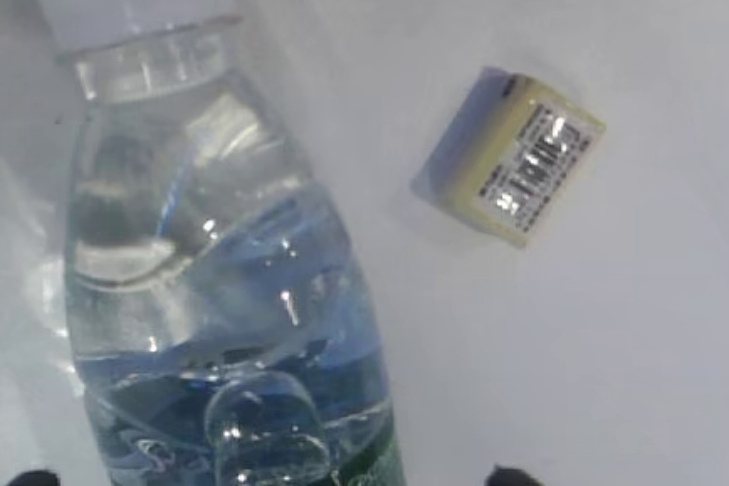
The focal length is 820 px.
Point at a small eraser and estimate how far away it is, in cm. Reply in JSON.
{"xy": [538, 137], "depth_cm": 17.7}
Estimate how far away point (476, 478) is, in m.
0.221
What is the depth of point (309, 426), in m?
0.145
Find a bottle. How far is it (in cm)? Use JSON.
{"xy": [225, 338], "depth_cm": 13.9}
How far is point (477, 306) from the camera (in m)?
0.203
